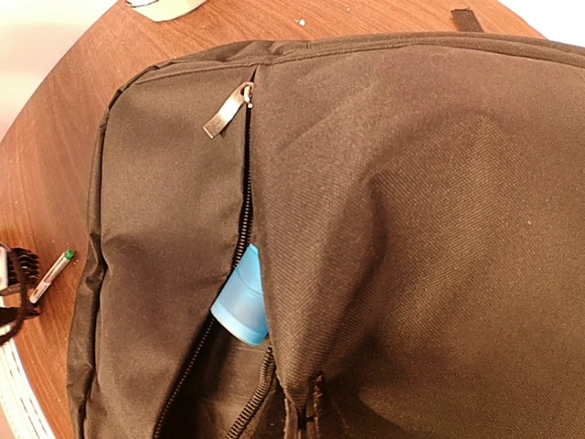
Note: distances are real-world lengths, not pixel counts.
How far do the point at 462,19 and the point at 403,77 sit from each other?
0.692 feet

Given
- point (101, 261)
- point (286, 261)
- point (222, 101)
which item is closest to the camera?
point (286, 261)

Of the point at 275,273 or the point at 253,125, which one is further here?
the point at 253,125

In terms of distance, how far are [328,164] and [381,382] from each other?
8.2 cm

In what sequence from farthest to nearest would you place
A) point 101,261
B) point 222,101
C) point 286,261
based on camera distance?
point 101,261 → point 222,101 → point 286,261

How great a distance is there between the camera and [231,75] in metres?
0.14

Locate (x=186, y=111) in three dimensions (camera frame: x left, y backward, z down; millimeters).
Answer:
(55, -143, -53)

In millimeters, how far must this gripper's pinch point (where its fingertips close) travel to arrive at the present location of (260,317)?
27

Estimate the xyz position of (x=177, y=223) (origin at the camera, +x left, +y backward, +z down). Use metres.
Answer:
(0.056, -0.140, 0.003)

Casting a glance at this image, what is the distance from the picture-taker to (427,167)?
9.8cm

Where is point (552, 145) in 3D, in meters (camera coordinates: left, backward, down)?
(-0.109, -0.098, -0.030)

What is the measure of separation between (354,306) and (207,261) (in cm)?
7.1

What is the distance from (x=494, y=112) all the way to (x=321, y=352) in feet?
0.36

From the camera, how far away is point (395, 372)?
0.10 meters

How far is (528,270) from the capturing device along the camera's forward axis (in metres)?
0.09

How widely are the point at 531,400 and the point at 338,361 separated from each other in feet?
0.29

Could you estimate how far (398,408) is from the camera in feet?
0.33

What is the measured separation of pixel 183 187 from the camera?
0.459 ft

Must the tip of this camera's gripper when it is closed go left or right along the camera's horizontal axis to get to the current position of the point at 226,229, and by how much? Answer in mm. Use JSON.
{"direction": "left", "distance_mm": 32}

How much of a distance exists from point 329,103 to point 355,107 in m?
0.01

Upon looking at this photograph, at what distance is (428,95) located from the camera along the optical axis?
4.05 inches

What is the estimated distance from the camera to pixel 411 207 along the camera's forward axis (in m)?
0.10

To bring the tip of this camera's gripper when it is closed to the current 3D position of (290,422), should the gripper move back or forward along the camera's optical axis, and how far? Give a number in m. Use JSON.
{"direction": "back", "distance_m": 0.028}

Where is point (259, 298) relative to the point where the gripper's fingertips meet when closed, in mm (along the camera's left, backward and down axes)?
(15, -14, -26)

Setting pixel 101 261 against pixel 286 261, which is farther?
pixel 101 261

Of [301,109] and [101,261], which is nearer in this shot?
[301,109]

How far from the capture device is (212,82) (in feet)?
0.46
